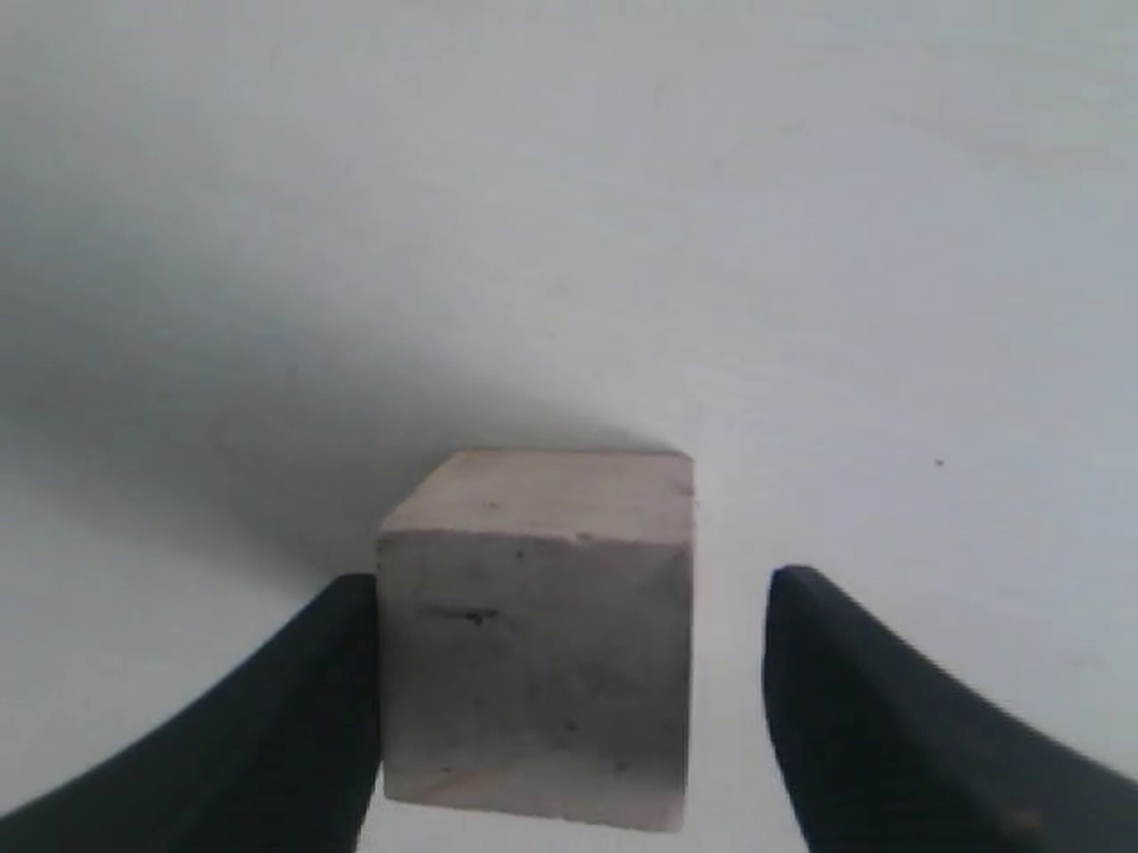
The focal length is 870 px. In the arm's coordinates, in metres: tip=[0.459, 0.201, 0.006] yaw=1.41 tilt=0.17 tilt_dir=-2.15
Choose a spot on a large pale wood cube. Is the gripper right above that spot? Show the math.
Large pale wood cube: pixel (536, 569)
Where the gripper would land: (577, 639)
Offset right in the image ≈ -0.003 m
Offset up in the image ≈ 0.020 m
Image right, in the arm's axes = (cos(yaw), sin(yaw)) = (cos(1.41), sin(1.41)) = (0.160, 0.987)
Image up, in the arm's axes = (-sin(yaw), cos(yaw)) = (-0.987, 0.160)
Move = offset right * image right + offset up * image up = -0.003 * (0.160, 0.987) + 0.020 * (-0.987, 0.160) = (-0.020, 0.000) m
Goal = tip + move = (0.459, 0.201) + (-0.020, 0.000) = (0.439, 0.201) m
Length of the move = sqrt((-0.020)^2 + 0.000^2) = 0.02000 m
Lined up (within 0.02 m)? 0.02000 >= 0.02, so no
